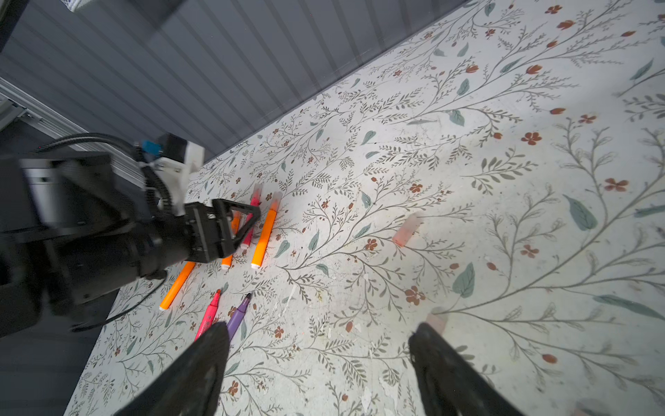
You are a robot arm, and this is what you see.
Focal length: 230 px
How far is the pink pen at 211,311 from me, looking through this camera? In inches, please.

15.0 inches

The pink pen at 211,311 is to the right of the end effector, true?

No

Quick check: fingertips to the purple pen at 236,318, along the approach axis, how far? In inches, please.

6.9 inches

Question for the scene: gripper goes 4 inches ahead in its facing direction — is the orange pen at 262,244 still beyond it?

Yes

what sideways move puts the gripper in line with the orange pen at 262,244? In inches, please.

Left by 3.7 inches

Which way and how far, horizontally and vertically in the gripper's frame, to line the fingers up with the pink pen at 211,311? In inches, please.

Left by 6.9 inches, then down by 9.1 inches

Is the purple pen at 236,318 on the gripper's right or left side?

Left

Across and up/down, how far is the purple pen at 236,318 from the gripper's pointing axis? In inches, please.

Left by 4.7 inches, then down by 8.2 inches

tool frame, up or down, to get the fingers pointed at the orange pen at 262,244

Down

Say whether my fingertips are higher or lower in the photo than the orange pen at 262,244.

Lower

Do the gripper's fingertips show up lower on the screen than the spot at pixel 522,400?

No

